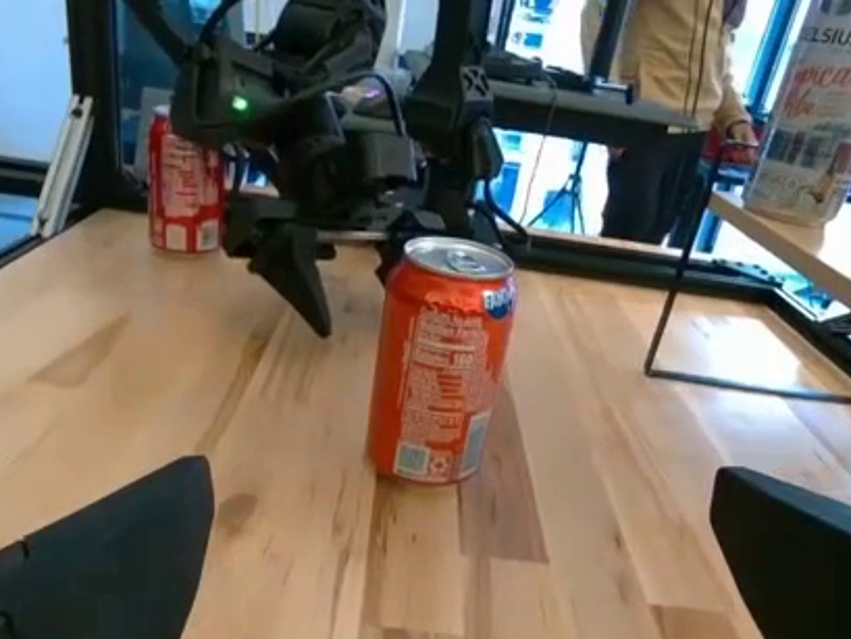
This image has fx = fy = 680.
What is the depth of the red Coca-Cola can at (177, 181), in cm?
56.8
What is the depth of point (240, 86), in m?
0.471
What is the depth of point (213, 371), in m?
0.444
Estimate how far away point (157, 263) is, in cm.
59.4
